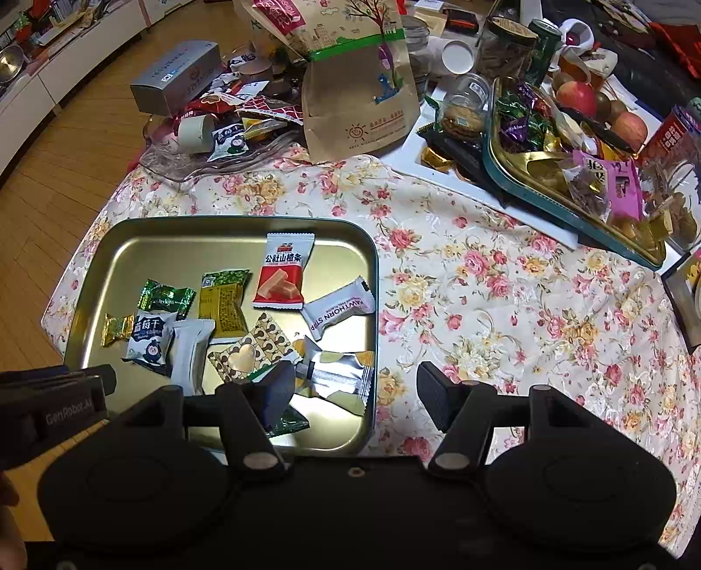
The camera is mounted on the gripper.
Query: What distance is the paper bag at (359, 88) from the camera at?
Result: 29.5 centimetres
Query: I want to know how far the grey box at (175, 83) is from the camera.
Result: 31.6 centimetres
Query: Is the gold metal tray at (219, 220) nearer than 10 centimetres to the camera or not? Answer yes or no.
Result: No
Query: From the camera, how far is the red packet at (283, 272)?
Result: 28.9 centimetres
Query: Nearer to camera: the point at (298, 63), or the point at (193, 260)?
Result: The point at (193, 260)
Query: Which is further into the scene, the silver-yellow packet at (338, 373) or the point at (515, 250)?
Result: The point at (515, 250)
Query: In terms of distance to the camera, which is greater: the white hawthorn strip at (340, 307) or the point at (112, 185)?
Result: The point at (112, 185)
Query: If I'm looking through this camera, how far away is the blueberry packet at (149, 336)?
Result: 24.4 centimetres
